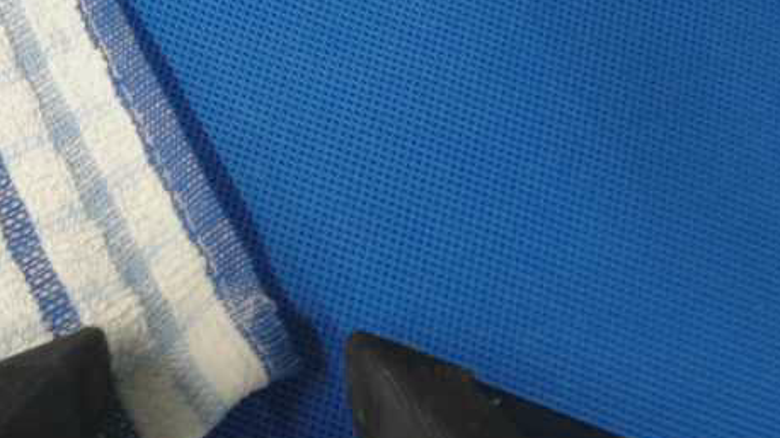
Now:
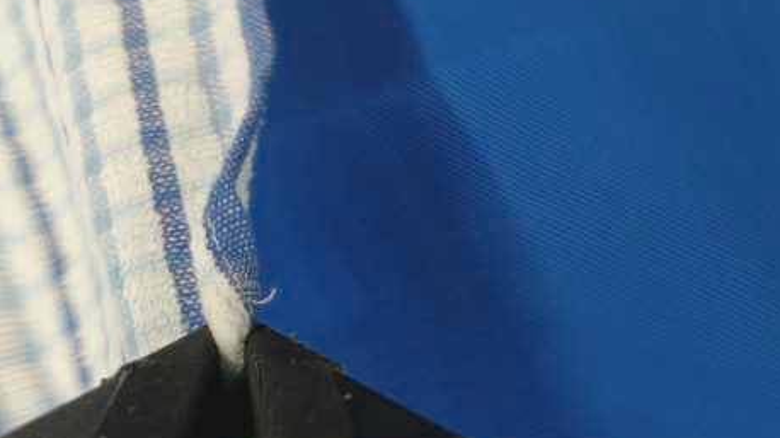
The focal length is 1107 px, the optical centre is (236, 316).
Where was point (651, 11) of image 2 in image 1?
out of view
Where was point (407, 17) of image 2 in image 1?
out of view
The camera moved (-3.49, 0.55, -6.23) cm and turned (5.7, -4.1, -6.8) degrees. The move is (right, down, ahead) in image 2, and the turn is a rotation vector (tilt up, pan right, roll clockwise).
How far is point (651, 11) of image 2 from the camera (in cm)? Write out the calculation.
Same point in image 1: out of view, so can't triangulate
Depth: about 27.0 cm
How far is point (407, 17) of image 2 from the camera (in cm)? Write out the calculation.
Same point in image 1: out of view, so can't triangulate
Depth: about 26.8 cm
